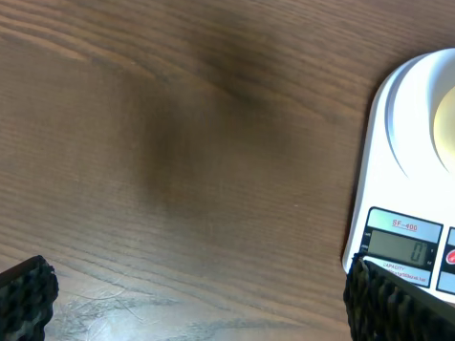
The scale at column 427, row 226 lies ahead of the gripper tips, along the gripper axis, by 142 millimetres.
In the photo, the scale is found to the right of the gripper.
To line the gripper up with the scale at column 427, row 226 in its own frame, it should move 191 millimetres to the right and 86 millimetres down.
